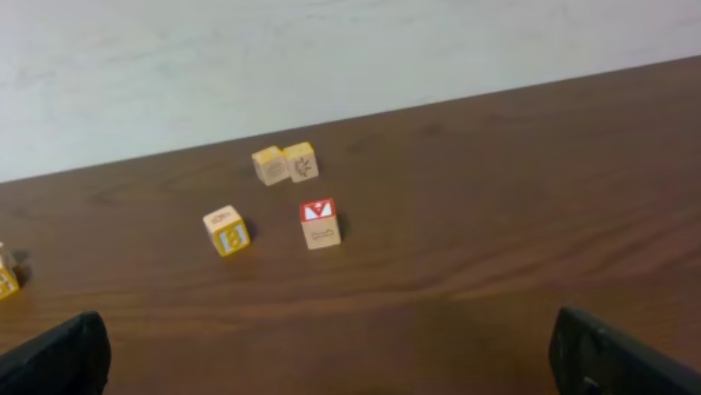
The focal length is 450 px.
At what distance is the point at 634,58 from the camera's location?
572 mm

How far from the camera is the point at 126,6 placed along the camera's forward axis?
51.3 centimetres

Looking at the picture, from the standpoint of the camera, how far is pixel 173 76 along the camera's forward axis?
0.56 metres

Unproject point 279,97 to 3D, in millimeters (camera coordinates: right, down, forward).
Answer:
(-94, -132, 583)

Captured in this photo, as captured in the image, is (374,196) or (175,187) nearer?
(374,196)

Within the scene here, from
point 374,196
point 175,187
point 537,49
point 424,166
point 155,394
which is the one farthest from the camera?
point 537,49

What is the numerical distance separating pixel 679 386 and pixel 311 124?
1.841 feet

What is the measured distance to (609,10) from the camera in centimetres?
54.0

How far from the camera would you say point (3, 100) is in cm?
57.0

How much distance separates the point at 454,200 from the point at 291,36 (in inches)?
11.47

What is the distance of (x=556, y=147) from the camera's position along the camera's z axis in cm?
45.6

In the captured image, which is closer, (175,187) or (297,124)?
(175,187)

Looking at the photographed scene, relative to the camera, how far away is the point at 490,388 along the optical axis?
258 millimetres

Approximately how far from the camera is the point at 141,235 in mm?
451

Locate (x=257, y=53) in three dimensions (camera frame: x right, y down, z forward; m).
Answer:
(-0.117, -0.181, 0.550)

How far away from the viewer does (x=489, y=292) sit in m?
0.32

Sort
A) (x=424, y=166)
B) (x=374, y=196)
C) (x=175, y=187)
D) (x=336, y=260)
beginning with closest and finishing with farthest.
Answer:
(x=336, y=260), (x=374, y=196), (x=424, y=166), (x=175, y=187)

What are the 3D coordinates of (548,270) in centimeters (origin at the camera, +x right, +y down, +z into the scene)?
(13.8, 5.1, 32.5)

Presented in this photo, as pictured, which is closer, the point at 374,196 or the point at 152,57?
the point at 374,196

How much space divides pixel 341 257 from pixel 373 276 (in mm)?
37

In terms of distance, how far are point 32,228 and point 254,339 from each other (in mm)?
366

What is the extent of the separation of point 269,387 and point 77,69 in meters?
0.50

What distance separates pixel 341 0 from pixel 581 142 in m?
0.30
